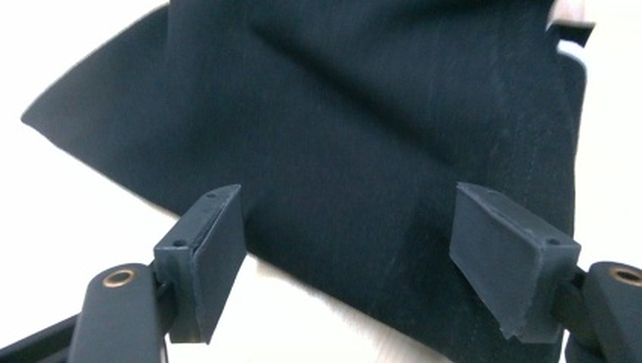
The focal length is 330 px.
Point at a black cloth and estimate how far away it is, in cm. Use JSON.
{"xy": [345, 105], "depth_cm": 15.5}
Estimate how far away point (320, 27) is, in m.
0.162
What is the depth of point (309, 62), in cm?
16.2
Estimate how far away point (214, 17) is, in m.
0.168
